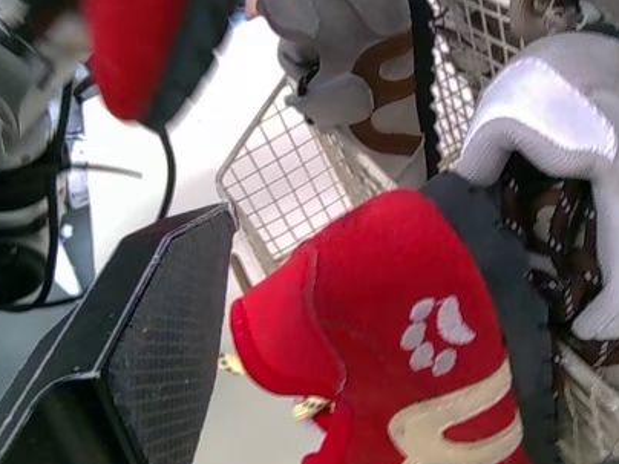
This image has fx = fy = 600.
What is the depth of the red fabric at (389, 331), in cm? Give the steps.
Physical span ≈ 4.8 cm
Opposite edges: (304, 394), (476, 268)
Apparent span = sqrt((476 - 304)^2 + (394 - 268)^2) = 213 px
Distance from the camera = focal length * physical span / apparent span = 600 * 4.8 / 213 = 13.5 cm
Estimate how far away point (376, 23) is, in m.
0.260
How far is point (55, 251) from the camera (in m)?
0.391
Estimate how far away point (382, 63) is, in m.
0.276
